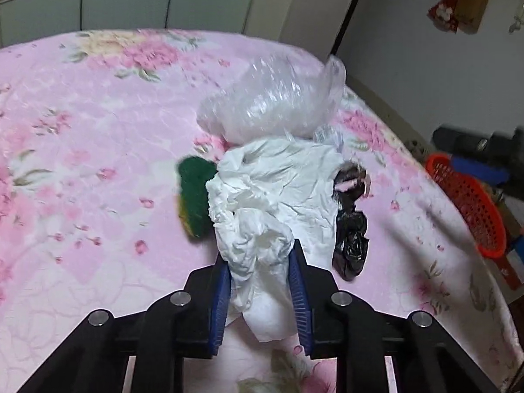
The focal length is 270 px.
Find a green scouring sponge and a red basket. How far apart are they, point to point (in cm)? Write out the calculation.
Green scouring sponge: pixel (193, 194), depth: about 15.3 cm
Red basket: pixel (468, 203), depth: about 39.7 cm
Difference across the image: about 44.3 cm
Depth difference = 39.7 - 15.3 = 24.4 cm
Total distance = sqrt(difference across the image^2 + depth difference^2) = sqrt(44.3^2 + 24.4^2) = 50.6 cm
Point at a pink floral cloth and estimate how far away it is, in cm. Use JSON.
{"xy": [40, 155], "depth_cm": 16.7}
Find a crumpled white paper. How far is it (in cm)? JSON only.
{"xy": [271, 194], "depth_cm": 13.2}
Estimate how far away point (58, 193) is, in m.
0.15
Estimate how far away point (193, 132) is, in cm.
23.3
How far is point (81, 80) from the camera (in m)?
0.24
